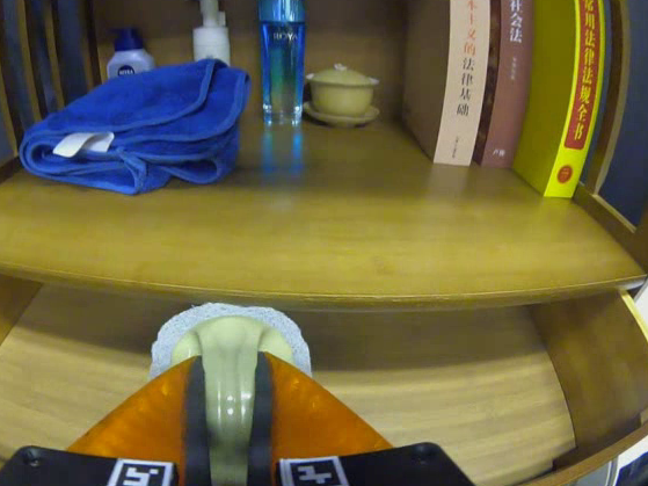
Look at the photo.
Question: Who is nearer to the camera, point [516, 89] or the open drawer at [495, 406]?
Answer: open drawer at [495, 406]

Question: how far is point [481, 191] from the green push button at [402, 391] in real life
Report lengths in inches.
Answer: No green push button visible

